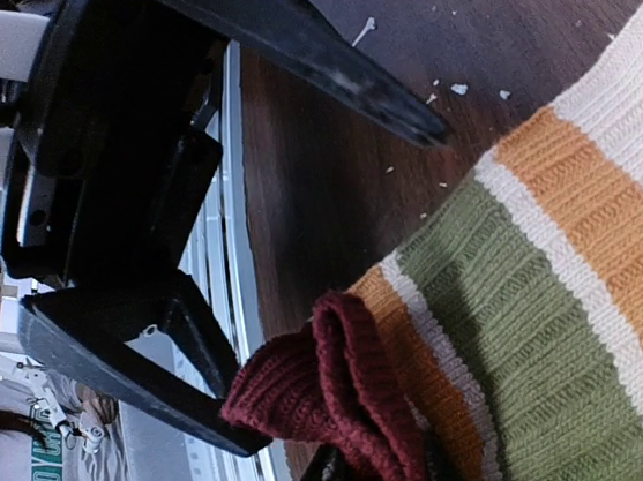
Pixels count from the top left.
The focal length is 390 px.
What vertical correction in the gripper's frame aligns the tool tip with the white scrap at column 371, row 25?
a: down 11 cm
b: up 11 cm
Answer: b
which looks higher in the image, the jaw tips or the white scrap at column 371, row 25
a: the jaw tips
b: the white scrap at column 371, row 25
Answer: b
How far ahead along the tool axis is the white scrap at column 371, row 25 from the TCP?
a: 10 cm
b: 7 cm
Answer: a
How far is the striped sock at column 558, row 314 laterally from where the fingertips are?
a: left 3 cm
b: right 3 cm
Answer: b
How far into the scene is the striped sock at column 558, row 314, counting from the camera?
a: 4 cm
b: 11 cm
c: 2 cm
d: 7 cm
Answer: d
